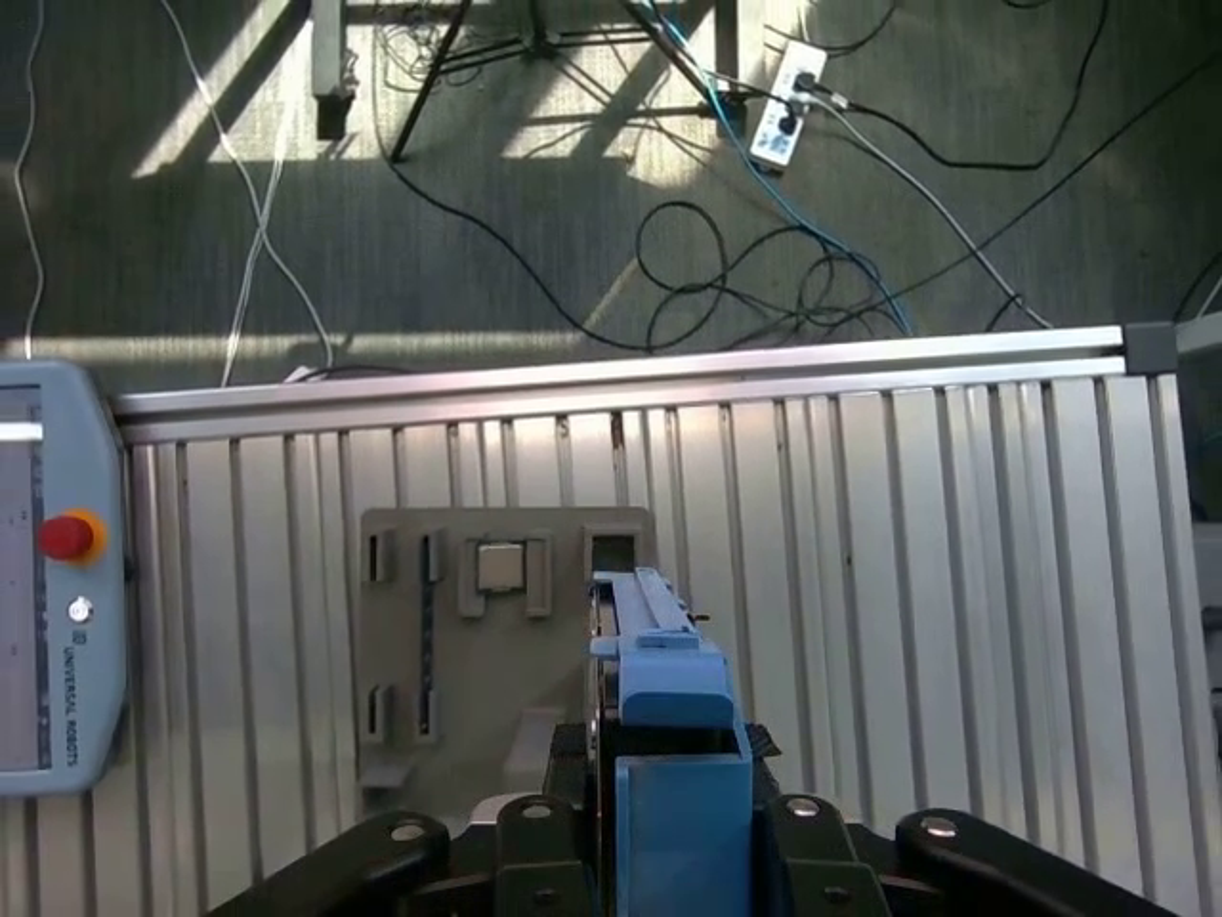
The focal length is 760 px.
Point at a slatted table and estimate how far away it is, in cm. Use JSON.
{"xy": [917, 575], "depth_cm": 55.1}
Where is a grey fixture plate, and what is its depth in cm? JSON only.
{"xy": [430, 652], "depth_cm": 53.2}
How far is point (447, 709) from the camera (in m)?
0.533
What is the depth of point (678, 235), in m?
1.420
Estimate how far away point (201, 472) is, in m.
0.550
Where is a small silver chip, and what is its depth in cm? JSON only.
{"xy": [501, 566], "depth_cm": 53.2}
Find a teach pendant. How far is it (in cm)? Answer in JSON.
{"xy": [48, 575], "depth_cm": 50.9}
